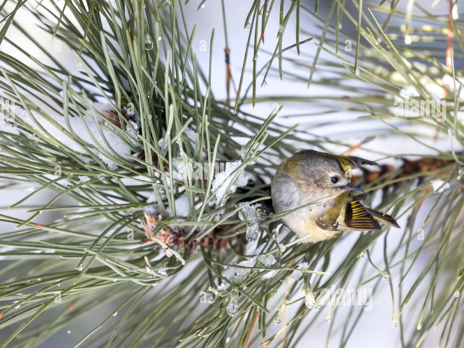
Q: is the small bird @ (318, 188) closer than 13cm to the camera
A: No
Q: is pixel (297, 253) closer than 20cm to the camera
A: No
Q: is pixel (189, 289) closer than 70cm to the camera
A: Yes
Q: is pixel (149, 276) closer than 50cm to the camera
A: Yes
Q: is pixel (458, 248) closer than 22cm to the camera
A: No
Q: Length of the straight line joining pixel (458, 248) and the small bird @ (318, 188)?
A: 0.115m or so.
